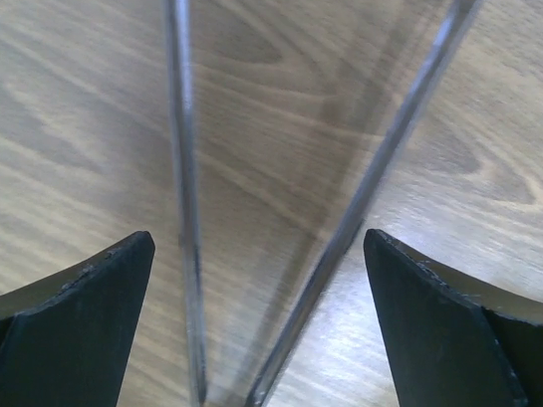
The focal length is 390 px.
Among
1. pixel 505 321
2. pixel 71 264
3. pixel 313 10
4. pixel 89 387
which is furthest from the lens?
pixel 71 264

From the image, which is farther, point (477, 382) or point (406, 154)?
point (406, 154)

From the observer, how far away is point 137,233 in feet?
0.461

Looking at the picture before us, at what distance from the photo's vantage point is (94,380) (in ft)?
0.329

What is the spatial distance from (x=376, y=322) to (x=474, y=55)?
0.119 metres

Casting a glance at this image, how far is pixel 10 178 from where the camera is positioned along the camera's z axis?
0.164 m

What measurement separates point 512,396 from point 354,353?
0.396 ft

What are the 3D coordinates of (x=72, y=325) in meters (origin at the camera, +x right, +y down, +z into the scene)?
(-0.046, 0.028, 0.088)

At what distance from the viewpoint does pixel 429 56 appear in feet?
0.495

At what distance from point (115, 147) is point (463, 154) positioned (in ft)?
0.473

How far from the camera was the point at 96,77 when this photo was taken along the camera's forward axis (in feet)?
0.506

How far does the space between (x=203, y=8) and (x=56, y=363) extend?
0.130 metres

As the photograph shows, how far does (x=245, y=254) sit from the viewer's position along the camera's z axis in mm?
170

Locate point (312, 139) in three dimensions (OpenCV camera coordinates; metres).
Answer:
(0.017, -0.026, 0.159)

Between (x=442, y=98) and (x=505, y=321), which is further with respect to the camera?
(x=442, y=98)

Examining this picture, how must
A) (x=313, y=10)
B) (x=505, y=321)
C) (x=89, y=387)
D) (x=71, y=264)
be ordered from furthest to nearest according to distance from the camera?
(x=71, y=264), (x=313, y=10), (x=89, y=387), (x=505, y=321)

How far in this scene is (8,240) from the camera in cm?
17.1

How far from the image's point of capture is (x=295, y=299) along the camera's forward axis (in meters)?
0.175

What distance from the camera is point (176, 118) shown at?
0.517 ft

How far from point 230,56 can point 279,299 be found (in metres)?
0.105

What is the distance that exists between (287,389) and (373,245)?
0.090 metres

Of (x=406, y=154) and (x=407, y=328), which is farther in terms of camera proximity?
(x=406, y=154)

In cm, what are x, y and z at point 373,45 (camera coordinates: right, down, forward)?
(3.9, -6.2, 15.0)
